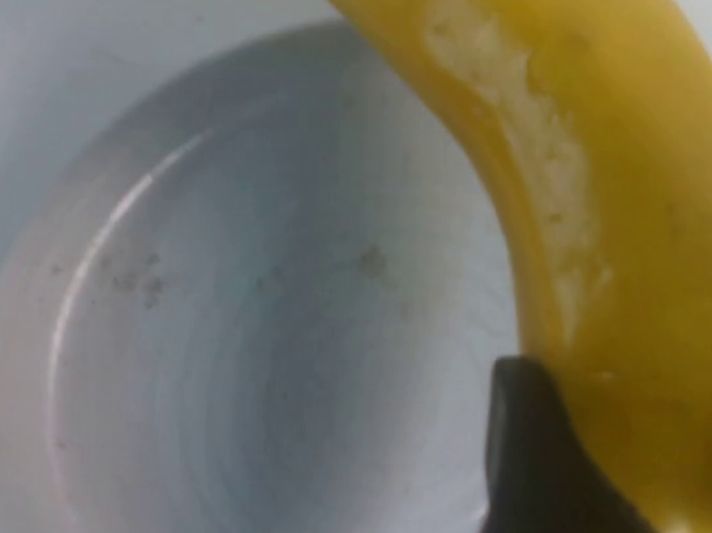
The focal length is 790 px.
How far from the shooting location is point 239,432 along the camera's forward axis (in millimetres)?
203

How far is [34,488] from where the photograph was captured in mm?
195

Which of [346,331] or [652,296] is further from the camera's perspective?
[346,331]

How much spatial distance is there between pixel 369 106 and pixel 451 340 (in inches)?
2.55

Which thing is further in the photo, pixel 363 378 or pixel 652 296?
pixel 363 378

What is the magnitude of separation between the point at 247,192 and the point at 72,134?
0.044 m

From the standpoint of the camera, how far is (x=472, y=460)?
0.692 ft

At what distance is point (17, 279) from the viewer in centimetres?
19.4

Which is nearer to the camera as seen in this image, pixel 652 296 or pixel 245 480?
pixel 652 296

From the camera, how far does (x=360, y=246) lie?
0.675 feet

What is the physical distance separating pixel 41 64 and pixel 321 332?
95mm

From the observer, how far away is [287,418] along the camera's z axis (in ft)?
0.670

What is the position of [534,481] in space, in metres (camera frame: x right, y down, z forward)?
(0.018, 0.022, 0.081)

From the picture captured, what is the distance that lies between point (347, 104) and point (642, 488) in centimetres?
11.8

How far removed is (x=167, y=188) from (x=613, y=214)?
0.113 metres

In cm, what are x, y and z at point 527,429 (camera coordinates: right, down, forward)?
(2.0, 1.9, 9.3)

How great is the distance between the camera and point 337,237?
0.205 metres

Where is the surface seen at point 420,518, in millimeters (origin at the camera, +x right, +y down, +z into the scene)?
(17, 67, 210)

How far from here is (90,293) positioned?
0.637ft

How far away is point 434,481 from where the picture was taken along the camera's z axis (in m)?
0.210
